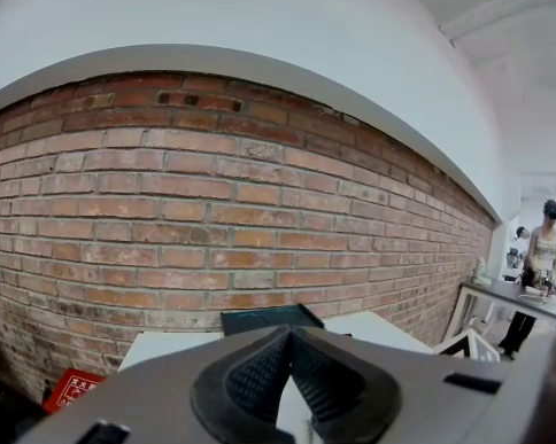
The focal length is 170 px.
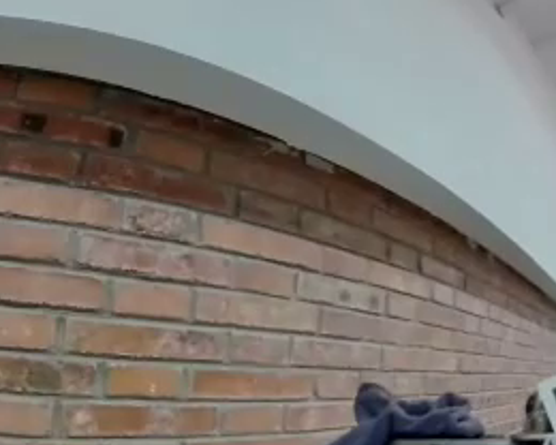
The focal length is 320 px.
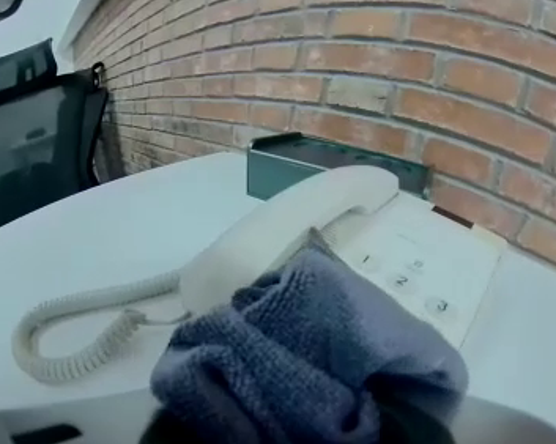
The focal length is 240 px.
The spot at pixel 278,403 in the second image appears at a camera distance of 19 inches.
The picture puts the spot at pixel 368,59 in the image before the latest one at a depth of 24 inches.
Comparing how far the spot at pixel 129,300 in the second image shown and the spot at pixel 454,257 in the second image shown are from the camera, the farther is the spot at pixel 454,257 in the second image shown.
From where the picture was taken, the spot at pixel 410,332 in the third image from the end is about 28 inches away.
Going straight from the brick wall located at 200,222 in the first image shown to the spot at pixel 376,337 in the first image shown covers 24 inches.
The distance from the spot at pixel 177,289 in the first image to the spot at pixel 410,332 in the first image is 46 inches.
